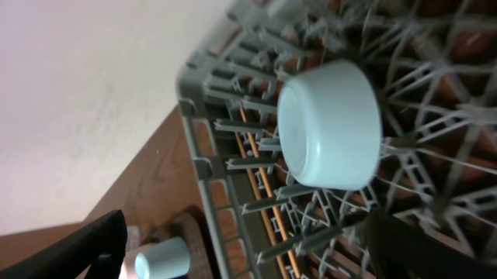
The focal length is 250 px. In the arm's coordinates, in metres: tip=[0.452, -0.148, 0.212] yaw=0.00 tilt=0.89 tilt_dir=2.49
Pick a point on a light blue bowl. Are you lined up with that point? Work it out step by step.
Light blue bowl: pixel (330, 133)
Going straight down, the gripper lands at: (395, 185)
Offset right in the picture ≈ -0.017 m
Offset up in the picture ≈ 0.044 m
Picture right, in the arm's axes = (cos(yaw), sin(yaw)) = (cos(0.00), sin(0.00)) = (1.000, 0.000)
Picture up, in the arm's axes = (-sin(yaw), cos(yaw)) = (0.000, 1.000)
Move = offset right · picture right + offset up · picture up = -0.017 · (1.000, 0.000) + 0.044 · (0.000, 1.000) = (-0.017, 0.044) m
Target = tip + move = (0.452, -0.148) + (-0.017, 0.044) = (0.435, -0.104) m
Length of the move = √((-0.017)² + 0.044²) = 0.047 m
Lined up (within 0.02 m)? 0.047 ≥ 0.02, so no
